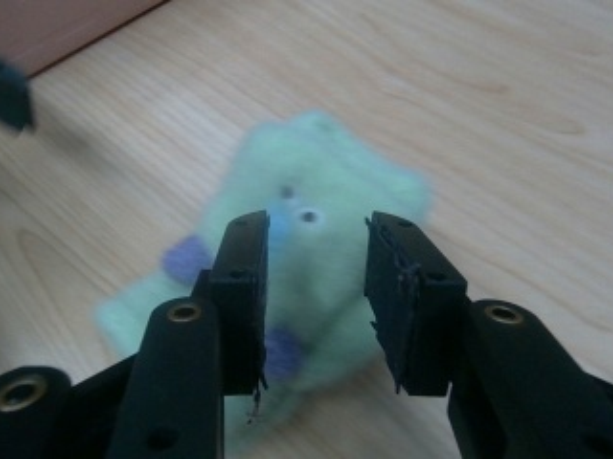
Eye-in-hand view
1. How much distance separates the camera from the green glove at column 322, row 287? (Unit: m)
0.103m.
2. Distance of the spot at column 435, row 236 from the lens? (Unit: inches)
7.3in.
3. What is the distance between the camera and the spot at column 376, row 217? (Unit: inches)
3.8in.
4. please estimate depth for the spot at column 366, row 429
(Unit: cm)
14.5cm.
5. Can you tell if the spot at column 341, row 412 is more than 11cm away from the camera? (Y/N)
Y.
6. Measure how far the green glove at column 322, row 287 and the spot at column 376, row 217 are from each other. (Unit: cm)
2.2cm.
